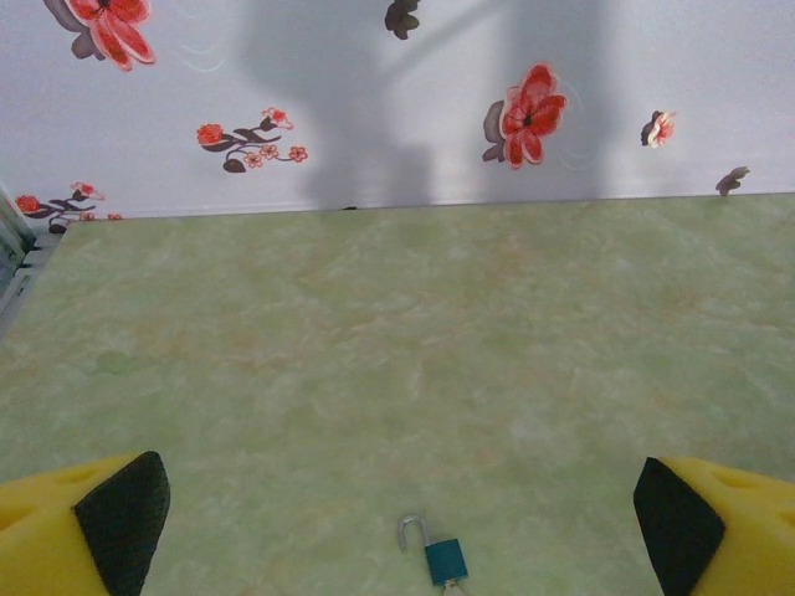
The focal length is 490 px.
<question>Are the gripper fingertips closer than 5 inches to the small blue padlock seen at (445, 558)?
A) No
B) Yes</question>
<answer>A</answer>
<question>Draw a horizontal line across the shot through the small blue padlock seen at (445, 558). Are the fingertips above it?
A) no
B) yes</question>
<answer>B</answer>
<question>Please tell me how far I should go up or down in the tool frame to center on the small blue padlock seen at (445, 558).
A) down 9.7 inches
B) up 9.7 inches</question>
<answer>A</answer>
